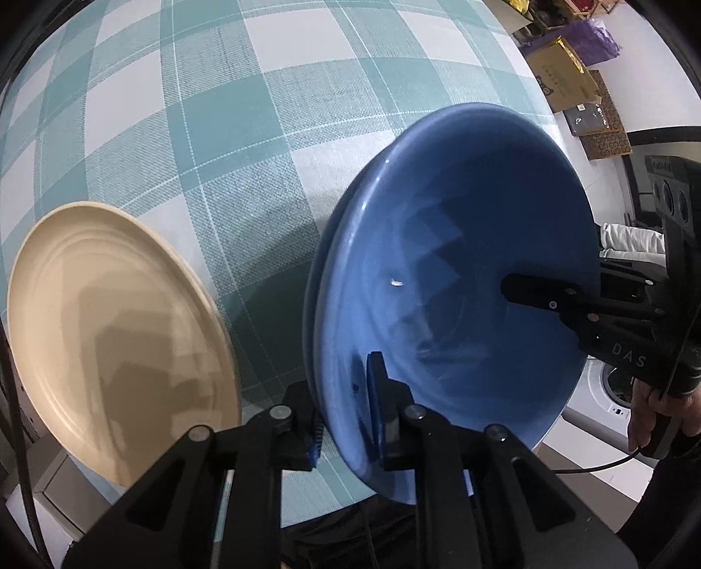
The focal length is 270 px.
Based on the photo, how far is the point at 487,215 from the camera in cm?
13.9

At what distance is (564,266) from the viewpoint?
129 mm

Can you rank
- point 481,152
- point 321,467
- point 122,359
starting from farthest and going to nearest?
1. point 321,467
2. point 122,359
3. point 481,152

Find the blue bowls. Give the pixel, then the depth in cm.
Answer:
(456, 280), 15.8 cm

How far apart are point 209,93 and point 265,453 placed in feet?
0.675

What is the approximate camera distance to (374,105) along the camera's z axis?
163mm

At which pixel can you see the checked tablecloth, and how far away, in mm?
(246, 145), 144 mm

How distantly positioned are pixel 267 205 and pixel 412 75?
164mm

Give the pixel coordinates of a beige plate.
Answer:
[110,333]

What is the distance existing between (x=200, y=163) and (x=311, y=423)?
159mm

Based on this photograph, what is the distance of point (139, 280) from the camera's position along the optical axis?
0.386 feet

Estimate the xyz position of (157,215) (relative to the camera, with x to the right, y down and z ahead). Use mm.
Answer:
(-120, -47, 135)

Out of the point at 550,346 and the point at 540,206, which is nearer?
the point at 540,206

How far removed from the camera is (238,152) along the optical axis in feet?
0.471

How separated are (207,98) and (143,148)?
5.5 centimetres

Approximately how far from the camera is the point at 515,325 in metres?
0.157

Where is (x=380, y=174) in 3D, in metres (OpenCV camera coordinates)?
(0.009, -0.030, 0.066)

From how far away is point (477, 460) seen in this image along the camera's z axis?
64mm

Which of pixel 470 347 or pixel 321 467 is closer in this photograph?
pixel 470 347

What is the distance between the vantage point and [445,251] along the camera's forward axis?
0.151 m
